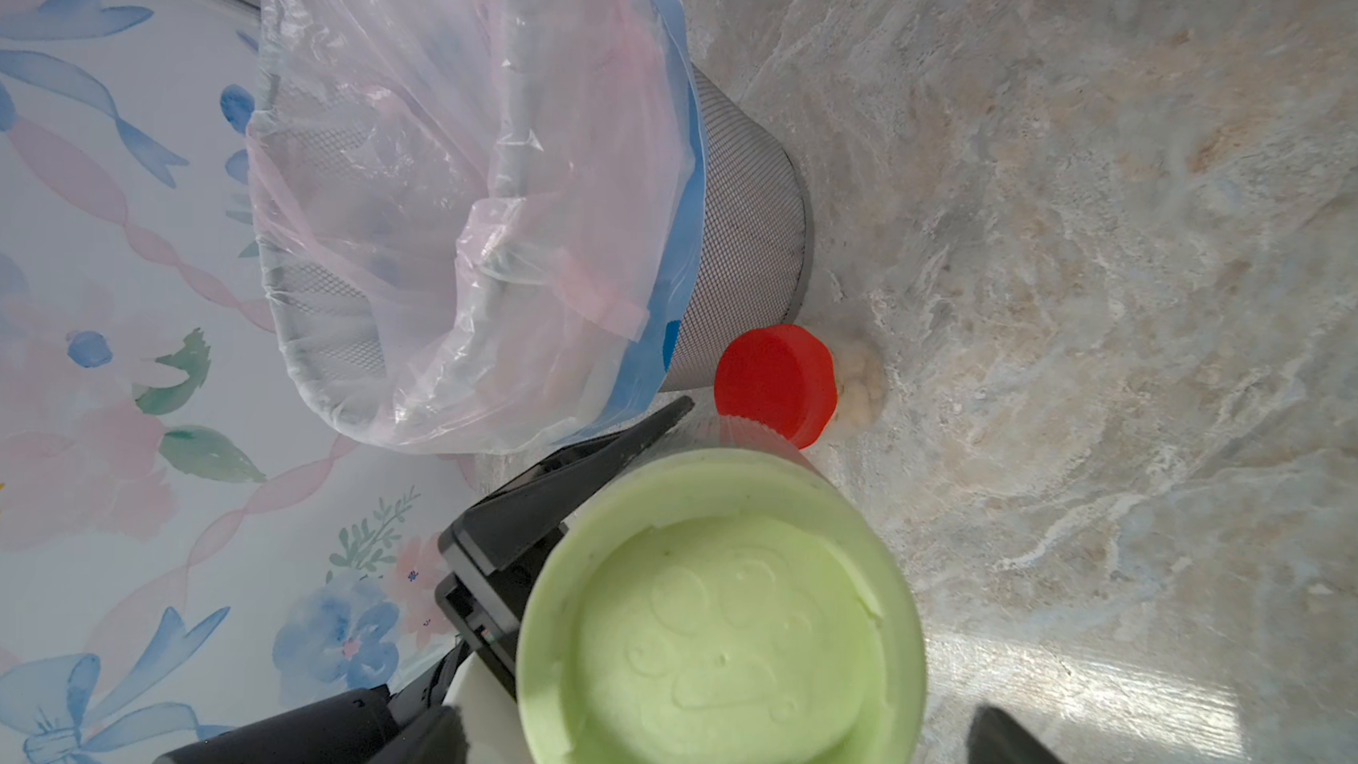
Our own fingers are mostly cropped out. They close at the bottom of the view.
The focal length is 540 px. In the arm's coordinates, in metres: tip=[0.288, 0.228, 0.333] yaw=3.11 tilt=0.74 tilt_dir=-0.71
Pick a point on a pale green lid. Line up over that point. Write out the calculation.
Pale green lid: pixel (722, 649)
Going straight down, the gripper lands at: (761, 706)
Offset right in the image ~ -0.006 m
Offset up in the image ~ 0.011 m
Image right, in the arm's axes = (cos(yaw), sin(yaw)) = (cos(3.11), sin(3.11)) = (-1.000, 0.032)
Image up, in the arm's axes = (-sin(yaw), cos(yaw)) = (-0.032, -1.000)
Move = offset right * image right + offset up * image up = -0.006 * (-1.000, 0.032) + 0.011 * (-0.032, -1.000) = (0.006, -0.011) m
New position = tip + move = (0.288, 0.228) + (0.006, -0.011) = (0.294, 0.217) m
Distance to move = sqrt(0.006**2 + (-0.011)**2) = 0.013 m
Lined up before the move (within 0.02 m)? 0.013 < 0.02, so yes
